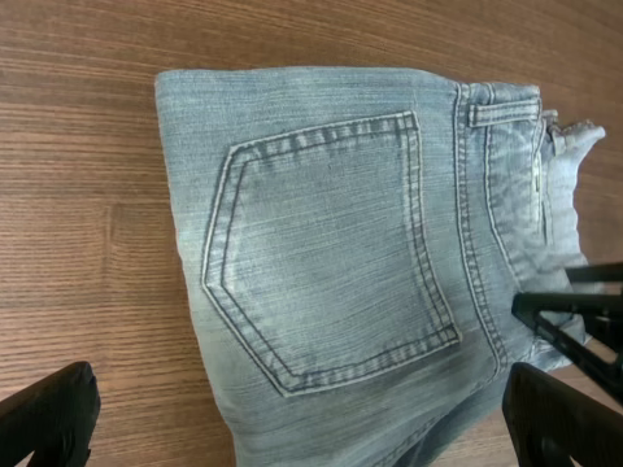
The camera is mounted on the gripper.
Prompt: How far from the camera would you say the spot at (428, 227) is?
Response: 278mm.

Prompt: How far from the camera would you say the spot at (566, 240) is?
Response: 325mm.

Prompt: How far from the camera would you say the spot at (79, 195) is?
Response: 198mm.

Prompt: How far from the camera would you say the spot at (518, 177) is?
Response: 302mm.

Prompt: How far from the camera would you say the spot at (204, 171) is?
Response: 218mm.

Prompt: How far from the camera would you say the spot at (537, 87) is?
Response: 306mm.

